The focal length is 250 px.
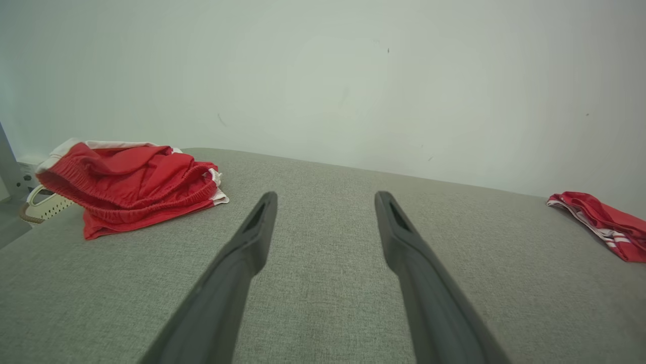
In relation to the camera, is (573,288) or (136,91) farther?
(136,91)

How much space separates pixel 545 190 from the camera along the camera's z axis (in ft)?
2.222

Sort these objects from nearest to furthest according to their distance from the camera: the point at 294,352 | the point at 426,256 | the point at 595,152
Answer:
1. the point at 426,256
2. the point at 294,352
3. the point at 595,152

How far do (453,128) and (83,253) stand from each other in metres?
0.710

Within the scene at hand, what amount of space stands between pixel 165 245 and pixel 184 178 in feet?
0.276

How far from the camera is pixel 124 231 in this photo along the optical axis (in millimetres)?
255

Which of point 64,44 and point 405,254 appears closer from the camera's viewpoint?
point 405,254

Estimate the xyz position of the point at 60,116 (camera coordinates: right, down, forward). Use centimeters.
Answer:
(-69.7, -15.3, 62.8)

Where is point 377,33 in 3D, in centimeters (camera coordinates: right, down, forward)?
(12.4, -31.3, 54.8)

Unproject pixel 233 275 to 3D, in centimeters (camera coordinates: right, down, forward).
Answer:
(-2.5, 2.9, 6.9)

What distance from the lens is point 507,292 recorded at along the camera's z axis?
245 mm

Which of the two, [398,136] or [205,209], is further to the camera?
[398,136]

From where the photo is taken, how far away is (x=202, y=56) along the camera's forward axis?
57.3 cm

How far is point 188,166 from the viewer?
0.329m

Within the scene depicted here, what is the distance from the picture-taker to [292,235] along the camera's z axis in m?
0.275

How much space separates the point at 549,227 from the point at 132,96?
91.2 cm

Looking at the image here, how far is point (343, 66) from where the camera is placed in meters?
0.575

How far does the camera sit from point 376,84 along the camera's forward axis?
58.6cm

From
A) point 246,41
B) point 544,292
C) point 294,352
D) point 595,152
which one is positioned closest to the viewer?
point 294,352

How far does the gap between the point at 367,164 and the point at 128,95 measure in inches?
24.81

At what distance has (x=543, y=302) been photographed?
0.785 feet

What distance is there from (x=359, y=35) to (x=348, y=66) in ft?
0.225

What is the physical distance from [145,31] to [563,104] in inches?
40.08
